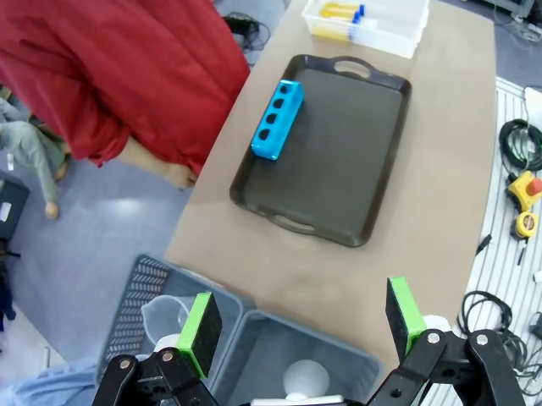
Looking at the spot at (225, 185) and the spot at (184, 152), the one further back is the spot at (184, 152).
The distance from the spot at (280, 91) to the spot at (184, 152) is 29.9 cm.
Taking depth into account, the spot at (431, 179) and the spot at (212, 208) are 45.4 cm apart.
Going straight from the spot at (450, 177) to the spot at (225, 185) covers 46.9 cm.
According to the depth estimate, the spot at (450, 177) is 55.3 cm from the camera.
